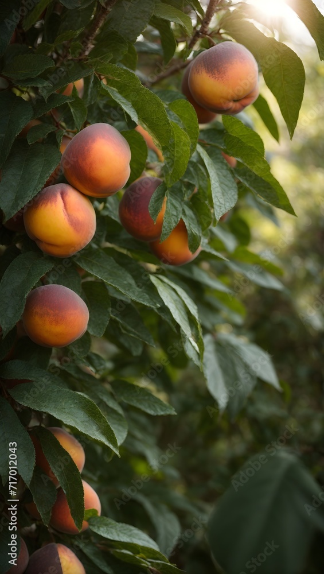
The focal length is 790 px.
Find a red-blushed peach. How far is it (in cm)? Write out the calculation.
Location: (97, 161)
Opposite edges: (92, 196), (103, 123)
Span in the image = sqrt((103 - 92)^2 + (196 - 123)^2) = 74 px
Physical span ≈ 7.1 cm
Distance from the camera = focal length * physical span / span in the image = 790 * 7.1 / 74 = 75.8 cm
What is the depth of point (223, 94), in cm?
82.7
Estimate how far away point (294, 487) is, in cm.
72.3
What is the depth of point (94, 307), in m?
0.829
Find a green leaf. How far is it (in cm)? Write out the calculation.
Location: (67, 410)
Opposite edges: (18, 386), (116, 439)
Span in the image = sqrt((116 - 18)^2 + (439 - 386)^2) = 111 px
Physical span ≈ 10.3 cm
Distance from the camera = focal length * physical span / span in the image = 790 * 10.3 / 111 = 73.3 cm
